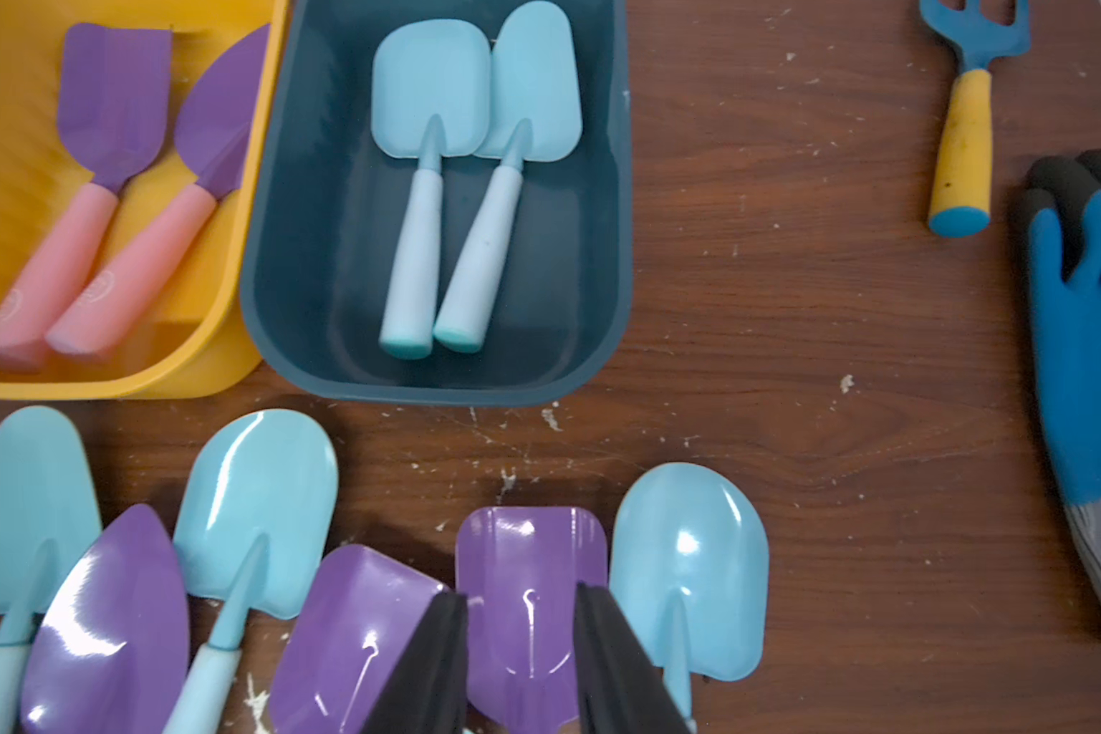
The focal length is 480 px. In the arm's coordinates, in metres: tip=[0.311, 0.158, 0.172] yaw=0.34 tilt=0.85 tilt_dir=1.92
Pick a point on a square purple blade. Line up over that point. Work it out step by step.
Square purple blade: at (527, 560)
Where the gripper would land: (513, 583)
Offset right in the image ≈ 0.007 m
Offset up in the image ≈ 0.009 m
Image right, in the arm's axes = (cos(yaw), sin(yaw)) = (cos(0.34), sin(0.34)) = (0.943, 0.333)
Image up, in the arm's axes = (-sin(yaw), cos(yaw)) = (-0.333, 0.943)
Move = offset right * image right + offset up * image up = 0.007 * (0.943, 0.333) + 0.009 * (-0.333, 0.943) = (0.004, 0.011) m
Target = tip + move = (0.311, 0.158) + (0.004, 0.011) = (0.315, 0.169) m
Length of the move = sqrt(0.004^2 + 0.011^2) = 0.012 m
Lined up before moving (within 0.02 m)? 0.012 < 0.02, so yes
